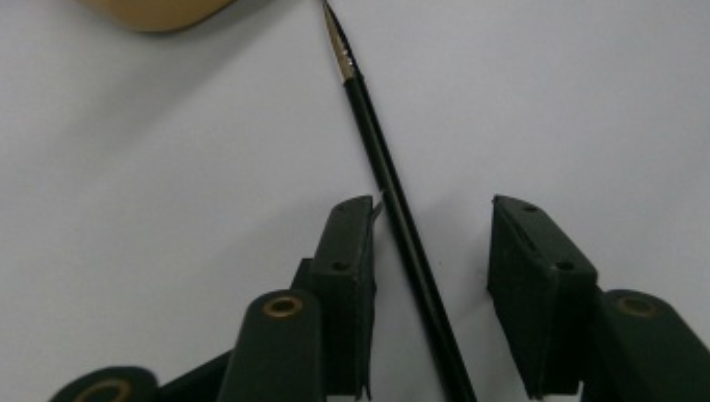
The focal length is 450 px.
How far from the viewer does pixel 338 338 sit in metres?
0.072

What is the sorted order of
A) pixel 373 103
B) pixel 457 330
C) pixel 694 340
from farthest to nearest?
pixel 373 103
pixel 457 330
pixel 694 340

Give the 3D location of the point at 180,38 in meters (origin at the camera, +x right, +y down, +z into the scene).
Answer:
(-0.050, -0.047, 0.135)

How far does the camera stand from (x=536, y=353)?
0.073 metres

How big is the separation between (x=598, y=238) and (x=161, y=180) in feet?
0.374

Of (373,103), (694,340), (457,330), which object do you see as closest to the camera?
(694,340)

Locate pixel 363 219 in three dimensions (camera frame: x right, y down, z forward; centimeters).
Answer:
(0.2, 0.4, 8.7)

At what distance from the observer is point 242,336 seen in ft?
0.206

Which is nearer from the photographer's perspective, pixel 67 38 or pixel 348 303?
pixel 348 303

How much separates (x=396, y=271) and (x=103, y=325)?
2.80 inches

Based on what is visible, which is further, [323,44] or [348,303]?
[323,44]

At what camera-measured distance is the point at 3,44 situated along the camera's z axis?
13.8 centimetres

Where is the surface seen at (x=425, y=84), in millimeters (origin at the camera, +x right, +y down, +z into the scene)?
(20, -33, 127)

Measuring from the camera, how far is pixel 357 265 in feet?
0.237

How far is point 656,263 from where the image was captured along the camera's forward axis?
0.354 ft

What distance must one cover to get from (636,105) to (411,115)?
0.209 ft

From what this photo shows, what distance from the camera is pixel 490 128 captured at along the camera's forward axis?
0.122 metres

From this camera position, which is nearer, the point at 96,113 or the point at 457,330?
the point at 457,330

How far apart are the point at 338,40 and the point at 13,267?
102 millimetres

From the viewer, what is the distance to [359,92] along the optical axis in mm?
124

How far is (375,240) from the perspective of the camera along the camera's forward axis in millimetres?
113

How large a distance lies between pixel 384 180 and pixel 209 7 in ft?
0.224

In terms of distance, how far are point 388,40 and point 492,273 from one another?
7.3 cm
